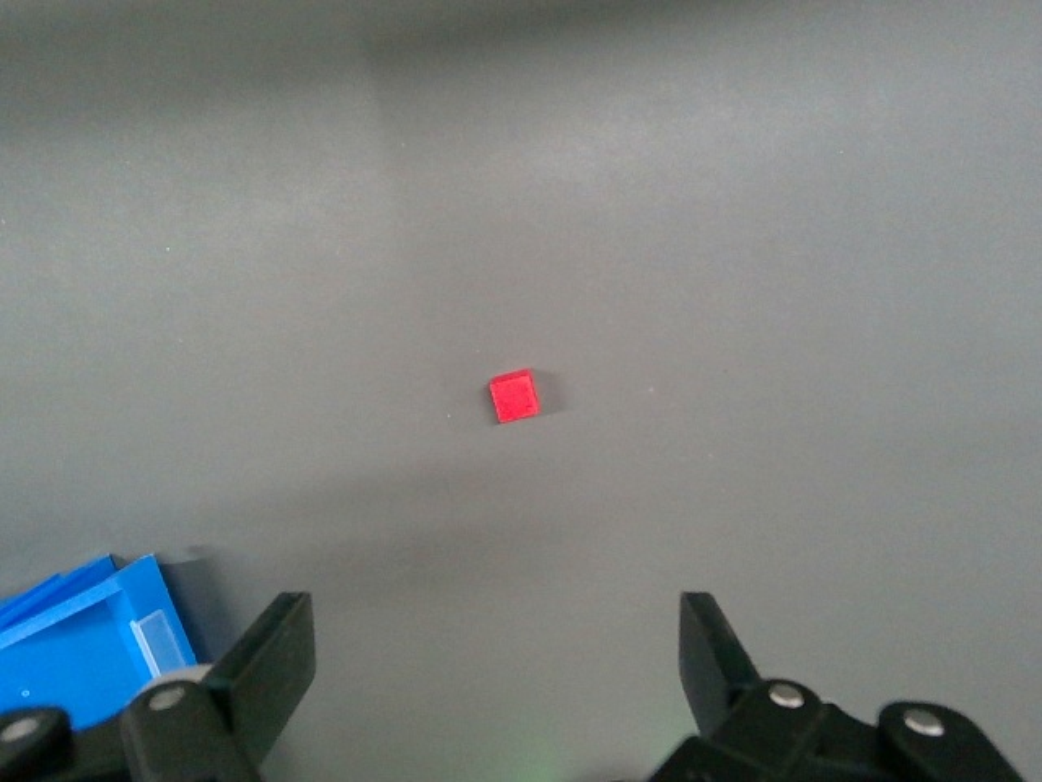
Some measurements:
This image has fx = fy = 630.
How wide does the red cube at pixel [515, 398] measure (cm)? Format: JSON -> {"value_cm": 3.9}
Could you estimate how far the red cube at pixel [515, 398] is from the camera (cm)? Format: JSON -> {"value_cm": 57.7}
